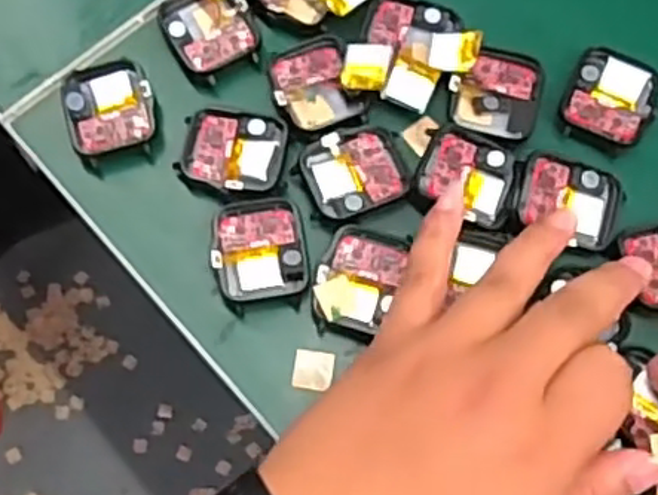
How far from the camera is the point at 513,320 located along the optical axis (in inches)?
12.64

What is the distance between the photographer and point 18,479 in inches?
40.88

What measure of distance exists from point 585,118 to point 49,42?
243mm

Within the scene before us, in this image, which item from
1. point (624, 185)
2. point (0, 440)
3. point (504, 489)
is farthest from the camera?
point (0, 440)

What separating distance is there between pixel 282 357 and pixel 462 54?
0.497 feet

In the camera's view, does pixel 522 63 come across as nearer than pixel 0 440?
Yes

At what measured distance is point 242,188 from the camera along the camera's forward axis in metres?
0.37

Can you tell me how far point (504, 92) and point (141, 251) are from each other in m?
0.17

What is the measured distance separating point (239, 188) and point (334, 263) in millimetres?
51

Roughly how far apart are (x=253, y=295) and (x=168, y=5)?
0.471 ft

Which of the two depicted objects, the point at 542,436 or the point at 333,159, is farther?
the point at 333,159

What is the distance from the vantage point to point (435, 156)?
0.38 meters

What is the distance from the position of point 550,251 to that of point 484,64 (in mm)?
96

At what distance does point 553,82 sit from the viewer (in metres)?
0.39

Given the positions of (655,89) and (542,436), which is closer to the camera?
(542,436)

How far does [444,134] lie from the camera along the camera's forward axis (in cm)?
38.0

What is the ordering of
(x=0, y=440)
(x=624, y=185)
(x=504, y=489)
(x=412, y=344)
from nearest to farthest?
(x=504, y=489) < (x=412, y=344) < (x=624, y=185) < (x=0, y=440)

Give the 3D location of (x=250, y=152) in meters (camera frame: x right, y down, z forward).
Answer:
(-0.034, -0.041, 0.379)

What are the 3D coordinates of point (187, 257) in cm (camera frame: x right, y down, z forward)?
(-6.0, 0.4, 37.5)

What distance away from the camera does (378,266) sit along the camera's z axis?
0.37 m

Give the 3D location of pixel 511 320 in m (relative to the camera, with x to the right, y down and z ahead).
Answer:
(0.066, 0.026, 0.322)

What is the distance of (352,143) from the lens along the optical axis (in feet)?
1.25

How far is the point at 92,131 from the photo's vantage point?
382 millimetres
